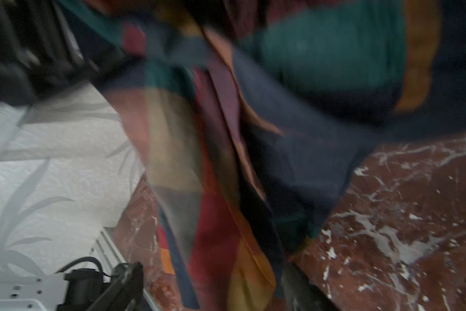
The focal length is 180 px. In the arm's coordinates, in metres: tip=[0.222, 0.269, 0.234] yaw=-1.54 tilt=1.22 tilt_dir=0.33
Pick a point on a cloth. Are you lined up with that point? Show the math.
Cloth: at (221, 106)
Going straight down, the gripper lands at: (319, 295)
Offset right in the picture ≈ 0.031 m, after correcting for the viewing angle (in raw pixels, the point is left of the landing spot)
Offset up in the picture ≈ 0.075 m
Picture right, in the arm's axes = (cos(yaw), sin(yaw)) = (cos(-1.54), sin(-1.54)) = (0.031, -1.000)
Picture up, in the arm's axes = (-sin(yaw), cos(yaw)) = (1.000, 0.031)
Move = offset right × picture right + offset up × picture up = 0.031 × (0.031, -1.000) + 0.075 × (1.000, 0.031) = (0.076, -0.029) m
New position = tip + move = (0.222, 0.269) + (0.076, -0.029) = (0.298, 0.240) m
Length of the move = √(0.076² + (-0.029)²) = 0.081 m
Lined up (within 0.02 m)? 0.081 ≥ 0.02, so no
